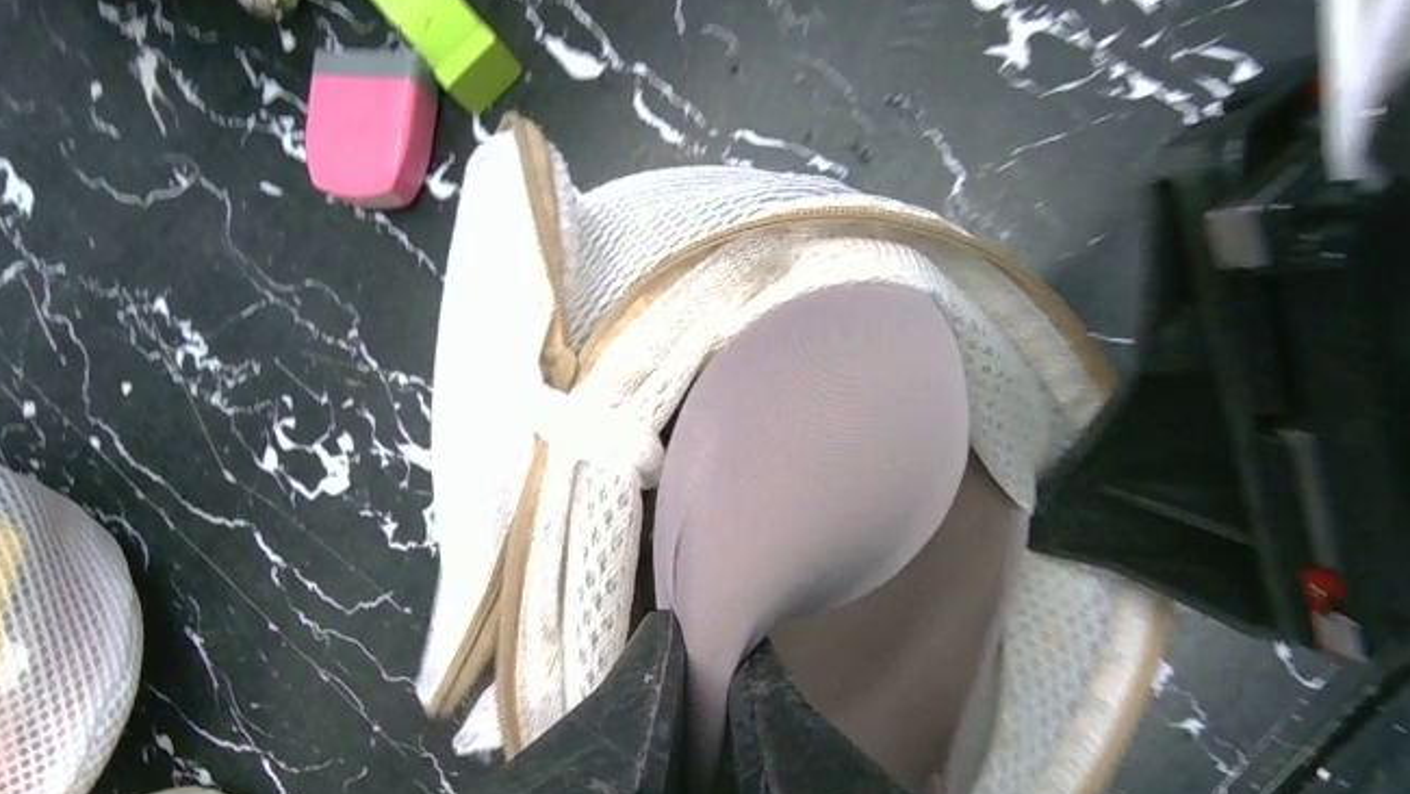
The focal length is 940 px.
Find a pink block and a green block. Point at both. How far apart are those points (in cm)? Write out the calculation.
Pink block: pixel (372, 109), depth ≈ 34.0 cm
Green block: pixel (473, 66), depth ≈ 33.3 cm
Offset in the image plane ≈ 4.1 cm
Depth offset = 34.0 − 33.3 = 0.7 cm
Straight-line distance = √(offset in the image plane² + depth offset²) = √(4.1² + 0.7²) = 4.2 cm
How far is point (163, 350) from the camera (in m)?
0.379
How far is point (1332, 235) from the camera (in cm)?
13.1
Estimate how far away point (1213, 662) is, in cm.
30.6
